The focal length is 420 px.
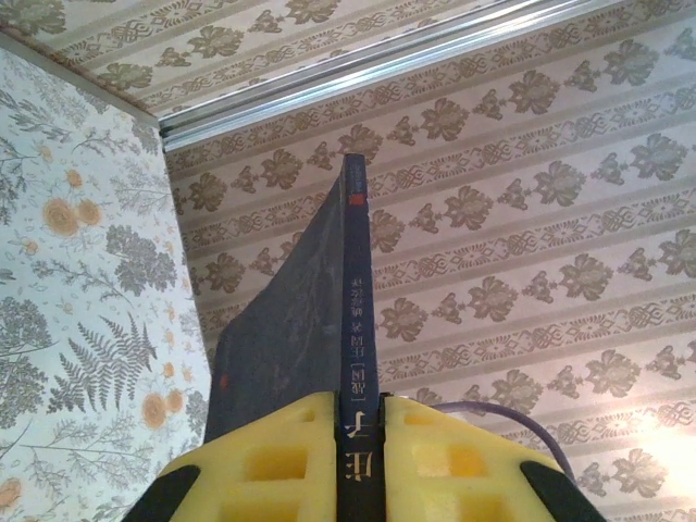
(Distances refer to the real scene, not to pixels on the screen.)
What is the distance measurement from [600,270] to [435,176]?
274 mm

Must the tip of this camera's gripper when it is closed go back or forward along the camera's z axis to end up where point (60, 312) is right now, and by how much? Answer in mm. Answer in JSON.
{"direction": "forward", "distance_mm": 309}

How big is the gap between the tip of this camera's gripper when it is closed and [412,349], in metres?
0.571

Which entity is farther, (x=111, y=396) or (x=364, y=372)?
(x=111, y=396)

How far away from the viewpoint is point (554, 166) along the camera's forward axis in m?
0.620

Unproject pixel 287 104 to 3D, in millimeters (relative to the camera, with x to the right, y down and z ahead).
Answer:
(-104, -255, 687)

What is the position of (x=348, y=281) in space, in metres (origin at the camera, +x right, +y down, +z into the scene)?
(-0.001, 0.005, 0.114)

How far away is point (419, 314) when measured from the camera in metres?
0.649

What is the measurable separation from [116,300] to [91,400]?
0.114 m

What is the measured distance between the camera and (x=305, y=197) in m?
0.687

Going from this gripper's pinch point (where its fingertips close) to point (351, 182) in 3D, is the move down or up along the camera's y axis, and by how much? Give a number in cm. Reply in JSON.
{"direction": "up", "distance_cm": 6.2}

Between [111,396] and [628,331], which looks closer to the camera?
[111,396]

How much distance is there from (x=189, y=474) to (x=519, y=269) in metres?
0.626

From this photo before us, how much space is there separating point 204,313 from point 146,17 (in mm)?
435

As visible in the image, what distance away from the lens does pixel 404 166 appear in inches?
25.94

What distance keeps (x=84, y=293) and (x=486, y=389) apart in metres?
0.540

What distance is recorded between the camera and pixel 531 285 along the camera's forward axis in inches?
24.47

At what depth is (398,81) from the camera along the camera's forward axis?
66.3 centimetres

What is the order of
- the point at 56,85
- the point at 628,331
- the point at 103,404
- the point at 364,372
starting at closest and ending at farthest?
the point at 364,372 < the point at 103,404 < the point at 56,85 < the point at 628,331

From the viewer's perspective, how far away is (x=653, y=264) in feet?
1.945

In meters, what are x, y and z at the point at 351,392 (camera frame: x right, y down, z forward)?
(0.000, 0.027, 0.089)

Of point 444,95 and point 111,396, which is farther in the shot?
point 444,95

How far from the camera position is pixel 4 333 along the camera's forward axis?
348mm

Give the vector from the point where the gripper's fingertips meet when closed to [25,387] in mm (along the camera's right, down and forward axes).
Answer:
(-277, 72, 260)

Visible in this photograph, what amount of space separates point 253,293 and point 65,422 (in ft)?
1.132

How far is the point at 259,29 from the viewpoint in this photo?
1.776ft

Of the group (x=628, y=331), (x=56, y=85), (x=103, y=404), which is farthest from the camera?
(x=628, y=331)
